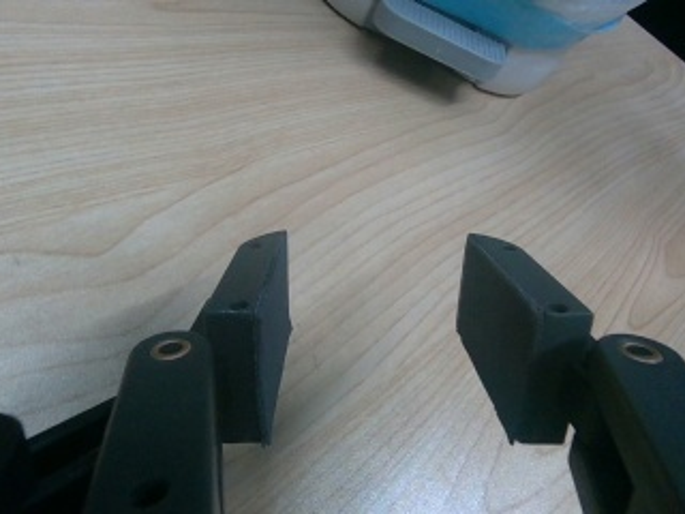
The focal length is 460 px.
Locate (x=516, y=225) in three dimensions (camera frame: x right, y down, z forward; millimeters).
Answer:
(78, -14, 208)

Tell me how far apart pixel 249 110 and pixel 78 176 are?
0.071 metres

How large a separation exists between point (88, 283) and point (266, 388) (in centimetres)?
6.8

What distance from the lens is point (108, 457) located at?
0.164ft

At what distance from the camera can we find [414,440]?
0.131 metres

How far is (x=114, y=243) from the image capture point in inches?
5.04

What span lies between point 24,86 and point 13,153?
0.029 metres

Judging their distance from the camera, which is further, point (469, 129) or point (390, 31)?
point (469, 129)

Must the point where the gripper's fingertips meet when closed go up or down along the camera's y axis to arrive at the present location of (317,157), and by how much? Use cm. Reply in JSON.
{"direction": "up", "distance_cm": 4.5}

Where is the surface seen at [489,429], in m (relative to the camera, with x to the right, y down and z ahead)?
(0.045, 0.053, 0.143)

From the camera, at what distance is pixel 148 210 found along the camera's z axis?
138mm

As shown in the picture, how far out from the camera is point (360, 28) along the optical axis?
0.253 metres

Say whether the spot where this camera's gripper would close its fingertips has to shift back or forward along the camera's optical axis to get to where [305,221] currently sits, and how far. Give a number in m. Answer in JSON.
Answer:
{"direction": "forward", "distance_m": 0.048}

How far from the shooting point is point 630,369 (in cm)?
6.4

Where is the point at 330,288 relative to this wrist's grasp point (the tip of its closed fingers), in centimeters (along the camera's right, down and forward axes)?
(-1.2, 0.3, 3.6)

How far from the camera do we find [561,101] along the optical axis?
306 millimetres

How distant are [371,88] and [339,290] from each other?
119 mm

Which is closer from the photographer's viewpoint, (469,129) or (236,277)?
(236,277)

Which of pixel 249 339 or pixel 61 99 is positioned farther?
pixel 61 99

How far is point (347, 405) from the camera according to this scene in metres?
0.129

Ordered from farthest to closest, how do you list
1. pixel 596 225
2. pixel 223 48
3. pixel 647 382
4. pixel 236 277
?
pixel 596 225 → pixel 223 48 → pixel 236 277 → pixel 647 382

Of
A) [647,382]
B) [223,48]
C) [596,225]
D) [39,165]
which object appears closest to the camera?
[647,382]

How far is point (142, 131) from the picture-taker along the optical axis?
154mm

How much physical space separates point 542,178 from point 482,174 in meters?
0.041

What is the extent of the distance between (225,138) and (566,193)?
0.175 metres

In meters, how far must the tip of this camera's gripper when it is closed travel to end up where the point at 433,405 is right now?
0.051

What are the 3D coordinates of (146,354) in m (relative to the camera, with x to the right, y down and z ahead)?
(-0.029, 0.014, 0.067)
